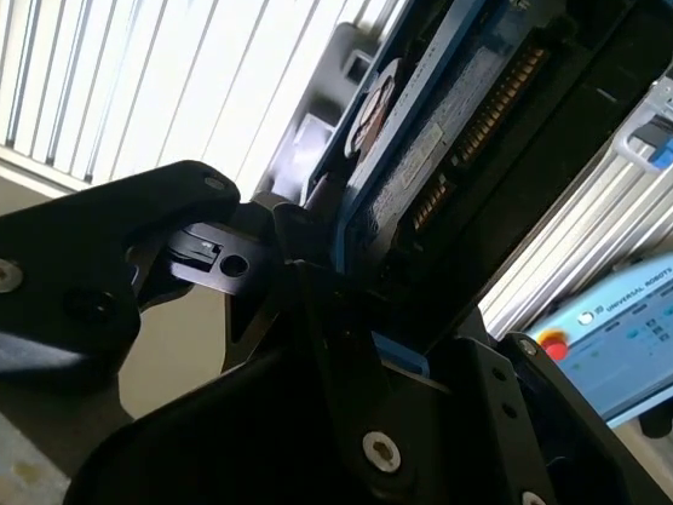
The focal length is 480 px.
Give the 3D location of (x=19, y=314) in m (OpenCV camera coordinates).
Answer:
(-0.042, 0.008, 0.064)

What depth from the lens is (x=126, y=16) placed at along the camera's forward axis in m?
0.432

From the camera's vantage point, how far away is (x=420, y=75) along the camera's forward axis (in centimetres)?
12.1

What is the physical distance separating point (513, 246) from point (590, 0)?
0.153ft

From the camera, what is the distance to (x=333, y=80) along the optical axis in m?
0.447

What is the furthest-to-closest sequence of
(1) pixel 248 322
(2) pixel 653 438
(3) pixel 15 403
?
1. (2) pixel 653 438
2. (1) pixel 248 322
3. (3) pixel 15 403

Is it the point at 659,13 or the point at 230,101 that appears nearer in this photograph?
the point at 659,13

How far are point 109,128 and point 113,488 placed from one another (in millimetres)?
506

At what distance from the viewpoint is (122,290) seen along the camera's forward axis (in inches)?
2.96

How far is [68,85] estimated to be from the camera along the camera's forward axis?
470 mm

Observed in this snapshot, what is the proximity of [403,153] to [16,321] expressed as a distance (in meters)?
0.088

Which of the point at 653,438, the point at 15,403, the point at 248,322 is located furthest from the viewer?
the point at 653,438

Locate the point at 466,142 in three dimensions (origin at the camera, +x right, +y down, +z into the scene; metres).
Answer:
(0.027, -0.023, 0.098)

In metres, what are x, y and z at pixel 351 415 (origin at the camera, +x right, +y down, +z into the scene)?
(0.002, 0.024, 0.070)

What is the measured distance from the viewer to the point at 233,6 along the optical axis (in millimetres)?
424

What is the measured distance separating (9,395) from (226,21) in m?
0.436

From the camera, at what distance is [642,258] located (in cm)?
52.4

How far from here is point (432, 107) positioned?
0.376 ft

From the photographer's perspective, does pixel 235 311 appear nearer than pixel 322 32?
Yes

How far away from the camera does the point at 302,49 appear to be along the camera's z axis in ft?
1.444

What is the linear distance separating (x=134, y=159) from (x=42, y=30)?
0.456 ft

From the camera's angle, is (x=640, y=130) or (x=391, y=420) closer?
(x=391, y=420)
